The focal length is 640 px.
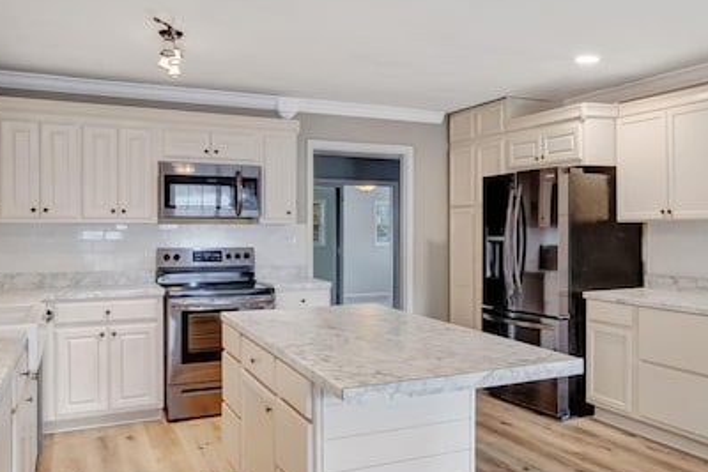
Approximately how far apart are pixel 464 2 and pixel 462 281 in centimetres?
292

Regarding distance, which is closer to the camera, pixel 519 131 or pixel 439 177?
pixel 519 131

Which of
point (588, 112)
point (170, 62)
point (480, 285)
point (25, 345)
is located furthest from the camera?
point (480, 285)

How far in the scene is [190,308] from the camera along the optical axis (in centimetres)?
428

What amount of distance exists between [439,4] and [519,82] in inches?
68.3

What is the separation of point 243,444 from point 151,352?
1.58 meters

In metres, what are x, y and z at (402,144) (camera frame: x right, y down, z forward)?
(0.43, -0.81, 5.55)

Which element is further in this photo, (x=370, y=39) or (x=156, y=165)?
(x=156, y=165)

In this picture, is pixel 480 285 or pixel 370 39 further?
pixel 480 285

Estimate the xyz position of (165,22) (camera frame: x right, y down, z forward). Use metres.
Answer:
(-0.92, -1.05, 3.18)

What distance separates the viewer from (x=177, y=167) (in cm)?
456

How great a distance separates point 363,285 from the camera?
6.87m

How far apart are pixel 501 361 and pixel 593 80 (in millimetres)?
2937

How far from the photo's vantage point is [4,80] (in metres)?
4.37

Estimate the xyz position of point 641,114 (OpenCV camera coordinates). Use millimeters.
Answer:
(1877, -796, 4015)

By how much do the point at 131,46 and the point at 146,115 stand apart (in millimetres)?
901

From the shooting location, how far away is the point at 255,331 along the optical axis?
2.74 metres

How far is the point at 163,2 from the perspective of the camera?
115 inches

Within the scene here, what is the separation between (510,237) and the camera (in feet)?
14.9

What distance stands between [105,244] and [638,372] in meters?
3.69

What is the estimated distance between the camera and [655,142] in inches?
154

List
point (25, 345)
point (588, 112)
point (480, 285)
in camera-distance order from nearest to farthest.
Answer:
point (25, 345) < point (588, 112) < point (480, 285)

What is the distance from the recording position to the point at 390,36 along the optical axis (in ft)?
11.1
